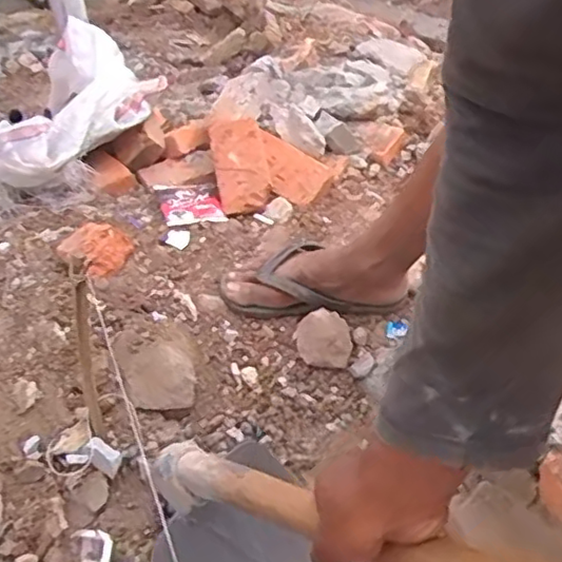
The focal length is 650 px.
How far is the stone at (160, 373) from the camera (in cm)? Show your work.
Edge pixels: (162, 326), (162, 412)
Physical size: about 10.3 cm
Apparent size = 412 - 326 = 86 px
Distance from the camera = focal length * physical size / apparent size = 650 * 10.3 / 86 = 77.8 cm
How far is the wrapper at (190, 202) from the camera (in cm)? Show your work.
Edge pixels: (152, 187), (227, 220)
Physical size: about 12.5 cm
Apparent size = sqrt((227 - 152)^2 + (220 - 187)^2) = 82 px
Distance from the camera = focal length * physical size / apparent size = 650 * 12.5 / 82 = 99.1 cm
